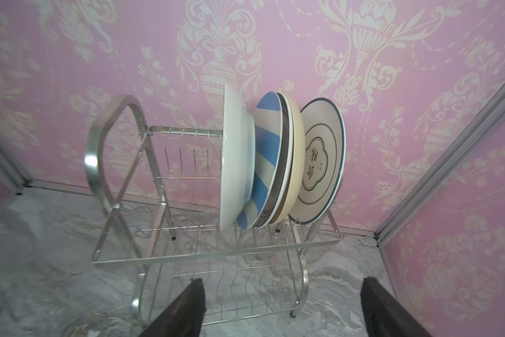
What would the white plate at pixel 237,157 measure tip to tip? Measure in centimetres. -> Estimated 14.9 cm.
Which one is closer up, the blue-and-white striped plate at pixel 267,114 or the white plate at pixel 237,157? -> The white plate is nearer.
